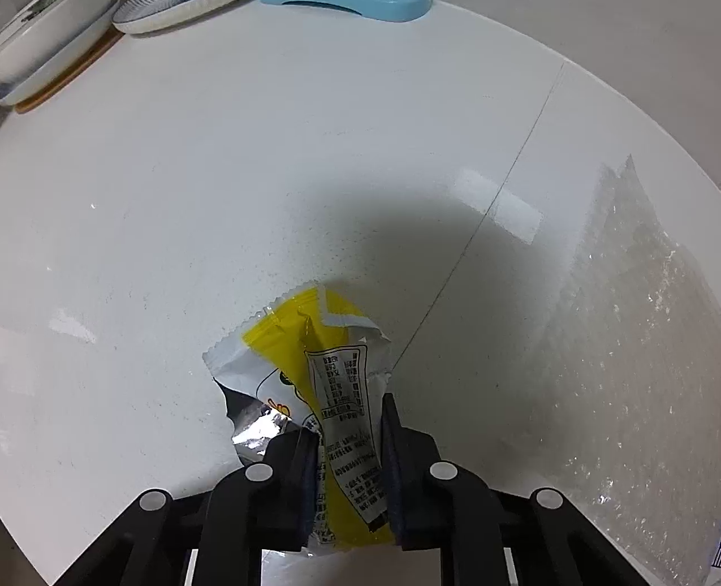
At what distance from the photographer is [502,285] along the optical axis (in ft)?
0.483

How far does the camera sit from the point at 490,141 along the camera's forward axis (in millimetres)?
175

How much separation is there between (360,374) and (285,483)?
0.043 m

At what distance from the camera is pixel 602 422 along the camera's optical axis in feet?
0.414

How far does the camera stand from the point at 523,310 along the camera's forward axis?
0.470 ft

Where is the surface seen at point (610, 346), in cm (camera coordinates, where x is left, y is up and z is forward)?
(-12.3, -2.3, 13.8)

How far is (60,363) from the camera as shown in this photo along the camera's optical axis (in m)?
0.131

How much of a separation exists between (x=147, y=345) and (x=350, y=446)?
10.3 cm

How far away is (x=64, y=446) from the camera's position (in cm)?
11.7

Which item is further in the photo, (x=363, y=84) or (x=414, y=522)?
(x=363, y=84)

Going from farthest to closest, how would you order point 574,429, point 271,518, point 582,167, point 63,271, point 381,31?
point 381,31
point 582,167
point 63,271
point 574,429
point 271,518

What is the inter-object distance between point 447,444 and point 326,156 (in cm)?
14.5

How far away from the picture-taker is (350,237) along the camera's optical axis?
15.3 centimetres

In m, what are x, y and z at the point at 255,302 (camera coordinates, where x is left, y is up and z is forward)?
(0.044, -0.004, 0.143)

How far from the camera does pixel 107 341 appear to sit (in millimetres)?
136

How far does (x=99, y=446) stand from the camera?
0.391 ft

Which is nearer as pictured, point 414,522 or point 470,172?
point 414,522

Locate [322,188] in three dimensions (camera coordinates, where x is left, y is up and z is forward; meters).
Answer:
(0.018, 0.050, 0.161)

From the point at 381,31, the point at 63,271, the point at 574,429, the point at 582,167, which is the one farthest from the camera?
the point at 381,31

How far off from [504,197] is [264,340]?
0.441ft

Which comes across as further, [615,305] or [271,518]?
[615,305]

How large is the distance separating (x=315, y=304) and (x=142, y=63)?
11.54 inches

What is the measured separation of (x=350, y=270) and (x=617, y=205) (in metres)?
0.168
